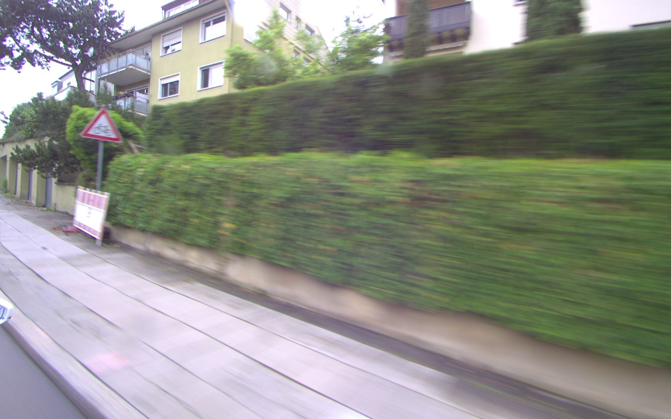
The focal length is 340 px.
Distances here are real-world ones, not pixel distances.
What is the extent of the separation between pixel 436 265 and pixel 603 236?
1406 mm

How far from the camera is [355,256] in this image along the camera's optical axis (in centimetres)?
412

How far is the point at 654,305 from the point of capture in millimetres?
2652

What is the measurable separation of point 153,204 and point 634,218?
716 cm

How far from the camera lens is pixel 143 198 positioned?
697 centimetres

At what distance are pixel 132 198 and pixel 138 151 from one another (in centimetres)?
148

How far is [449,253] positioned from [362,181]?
1.27 m

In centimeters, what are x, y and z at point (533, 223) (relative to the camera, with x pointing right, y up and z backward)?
(178, -4, -313)

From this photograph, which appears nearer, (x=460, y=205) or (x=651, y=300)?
(x=651, y=300)

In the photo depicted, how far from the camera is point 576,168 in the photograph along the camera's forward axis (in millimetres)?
3017

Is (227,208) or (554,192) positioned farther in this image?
(227,208)

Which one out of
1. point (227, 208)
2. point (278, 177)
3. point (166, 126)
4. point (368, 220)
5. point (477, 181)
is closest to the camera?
point (477, 181)

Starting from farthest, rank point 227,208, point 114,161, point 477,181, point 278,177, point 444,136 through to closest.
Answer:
point 114,161
point 227,208
point 278,177
point 444,136
point 477,181

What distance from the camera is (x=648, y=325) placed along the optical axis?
8.52 feet

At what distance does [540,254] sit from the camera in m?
3.07

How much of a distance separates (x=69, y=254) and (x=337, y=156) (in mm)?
5300

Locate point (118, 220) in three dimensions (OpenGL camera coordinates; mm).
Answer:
(-4701, -26, -7411)

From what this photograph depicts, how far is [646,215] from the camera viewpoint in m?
2.72

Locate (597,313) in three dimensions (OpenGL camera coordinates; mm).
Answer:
(2113, -740, -2799)

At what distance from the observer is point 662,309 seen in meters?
2.62

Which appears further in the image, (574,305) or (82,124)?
(82,124)

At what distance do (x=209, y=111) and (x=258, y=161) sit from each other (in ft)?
9.08

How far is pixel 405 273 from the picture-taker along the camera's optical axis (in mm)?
3824
